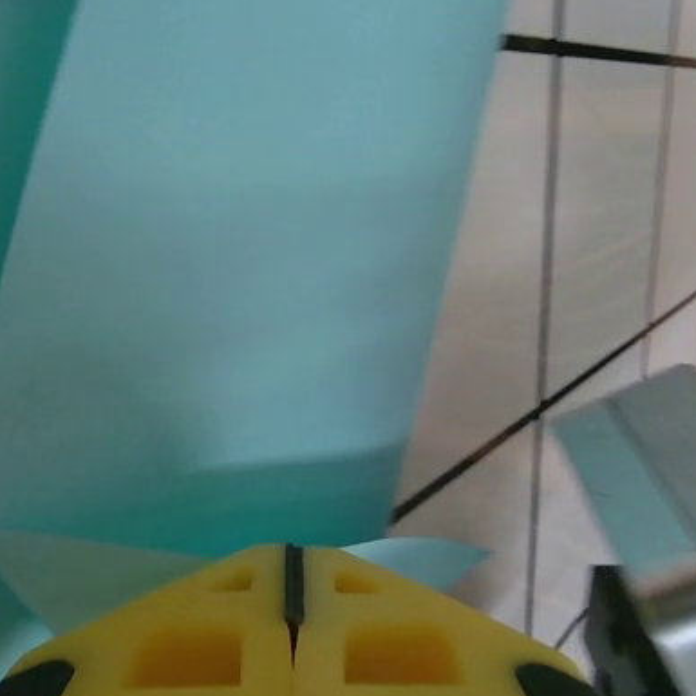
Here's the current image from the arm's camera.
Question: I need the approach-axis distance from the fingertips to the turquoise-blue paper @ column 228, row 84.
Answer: It's 1.6 in.

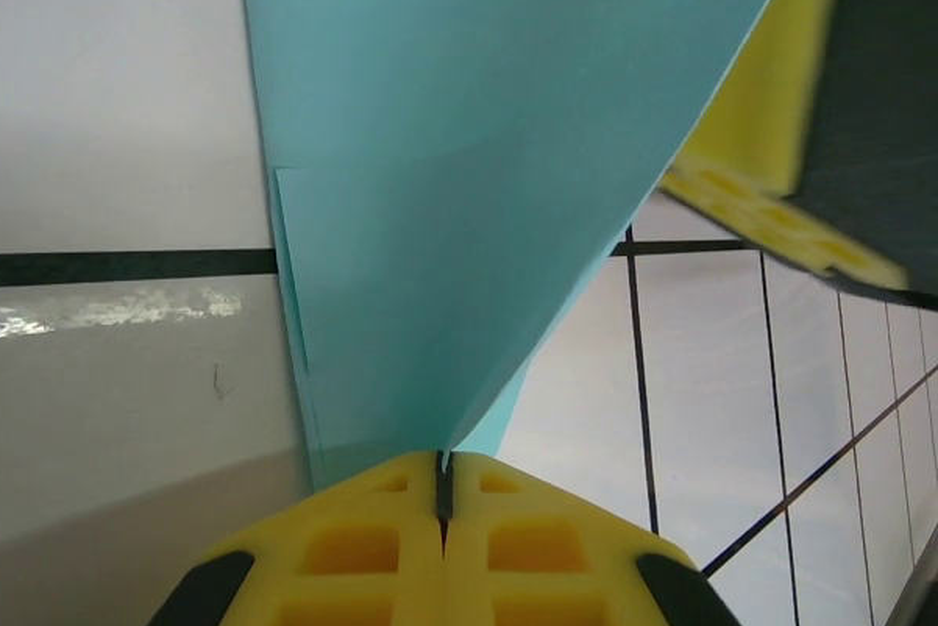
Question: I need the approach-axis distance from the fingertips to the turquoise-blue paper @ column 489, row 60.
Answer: It's 2.2 in.

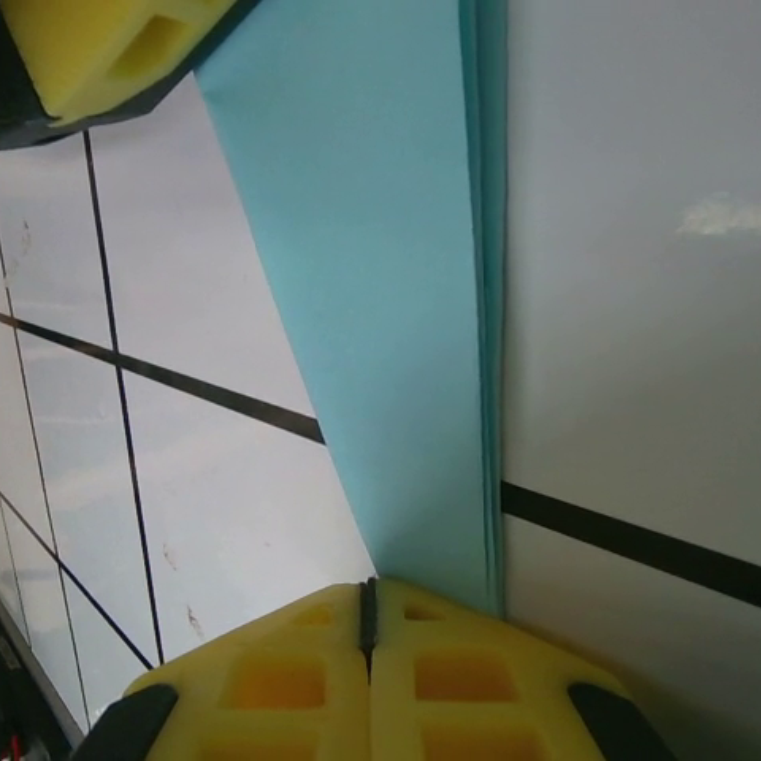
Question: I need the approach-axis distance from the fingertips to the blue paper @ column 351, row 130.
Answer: It's 0.7 in.

